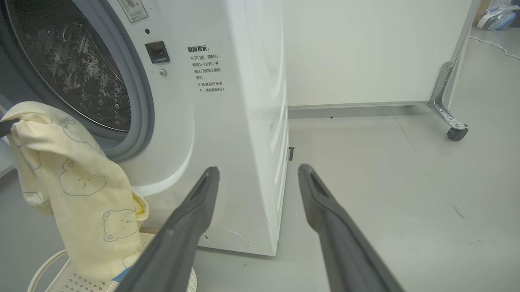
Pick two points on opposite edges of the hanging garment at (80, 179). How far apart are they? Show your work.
Physical size: about 12.6 cm
Edges: (38, 210), (109, 159)
Apparent size = sqrt((109 - 38)^2 + (210 - 159)^2) = 87 px
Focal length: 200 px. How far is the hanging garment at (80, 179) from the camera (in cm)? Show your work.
Distance = focal length * physical size / apparent size = 200 * 12.6 / 87 = 29.0 cm
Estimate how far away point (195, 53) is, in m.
0.193
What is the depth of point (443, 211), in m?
0.512
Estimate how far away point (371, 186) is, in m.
0.603
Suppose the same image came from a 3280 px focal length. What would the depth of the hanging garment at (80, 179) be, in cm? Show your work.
Distance = focal length * physical size / apparent size = 3280 * 12.6 / 87 = 475.0 cm
